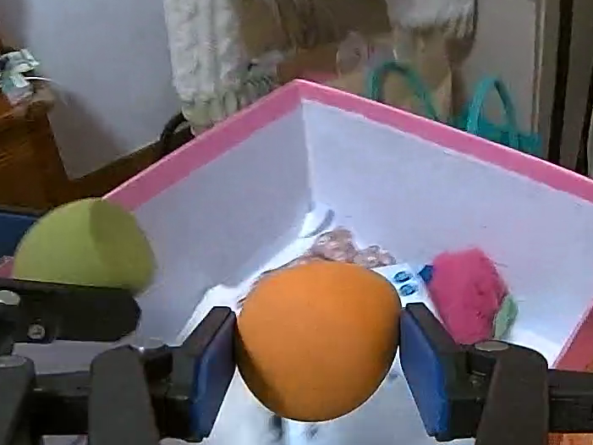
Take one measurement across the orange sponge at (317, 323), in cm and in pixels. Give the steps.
Real size ~ 3.9 cm
Edges: (310, 422), (322, 259)
Size in the image = sqrt((322 - 310)**2 + (422 - 259)**2) = 163 px
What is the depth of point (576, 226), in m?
0.27
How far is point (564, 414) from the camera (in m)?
0.09
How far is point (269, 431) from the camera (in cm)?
23.2
